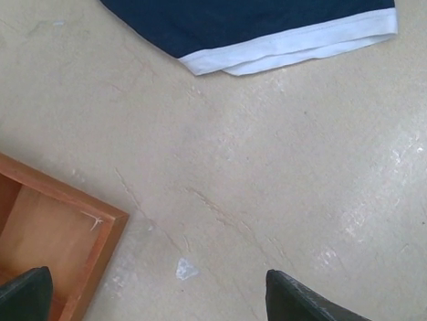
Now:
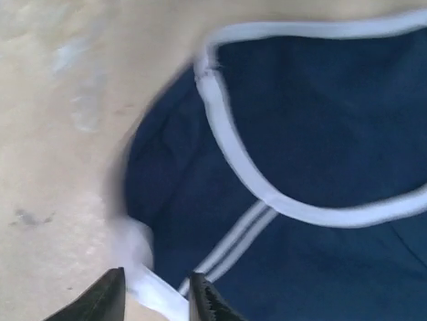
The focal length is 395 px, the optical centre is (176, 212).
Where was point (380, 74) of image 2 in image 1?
out of view
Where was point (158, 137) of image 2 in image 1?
out of view
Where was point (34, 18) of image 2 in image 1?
out of view
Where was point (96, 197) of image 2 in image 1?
out of view
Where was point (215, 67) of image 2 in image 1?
out of view
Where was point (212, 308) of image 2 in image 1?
on the gripper
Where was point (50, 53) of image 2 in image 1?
out of view
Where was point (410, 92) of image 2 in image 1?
out of view
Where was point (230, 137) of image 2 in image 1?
out of view
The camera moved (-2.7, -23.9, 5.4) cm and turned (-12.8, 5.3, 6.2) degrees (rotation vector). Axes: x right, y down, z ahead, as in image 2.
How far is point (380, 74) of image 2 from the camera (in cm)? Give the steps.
In image 1: out of view, so can't triangulate
Depth by eye ≈ 17.9 cm
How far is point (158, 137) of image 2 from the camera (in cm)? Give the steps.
In image 1: out of view, so can't triangulate
Depth by eye ≈ 18.2 cm
